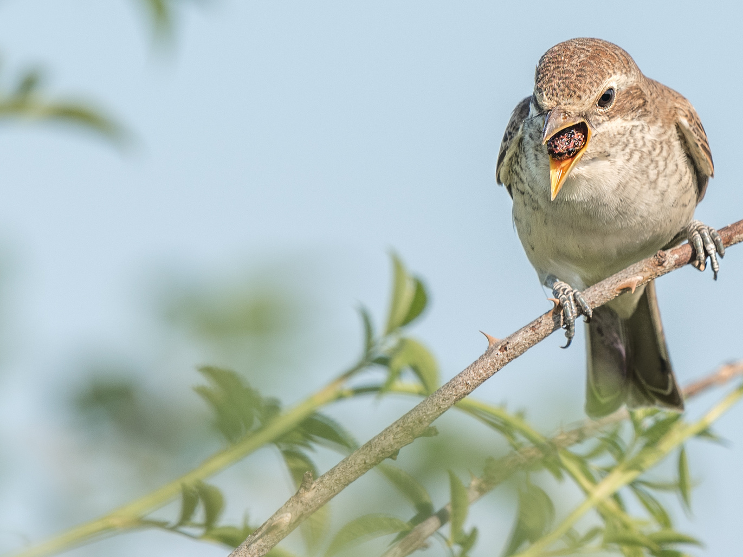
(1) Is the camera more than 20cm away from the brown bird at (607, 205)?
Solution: yep
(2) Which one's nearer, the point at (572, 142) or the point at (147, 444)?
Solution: the point at (147, 444)
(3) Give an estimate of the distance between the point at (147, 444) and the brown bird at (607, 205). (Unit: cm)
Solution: 19.9cm
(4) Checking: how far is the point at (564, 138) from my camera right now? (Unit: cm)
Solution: 34.2cm
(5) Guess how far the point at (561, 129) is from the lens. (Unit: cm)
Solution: 33.5cm
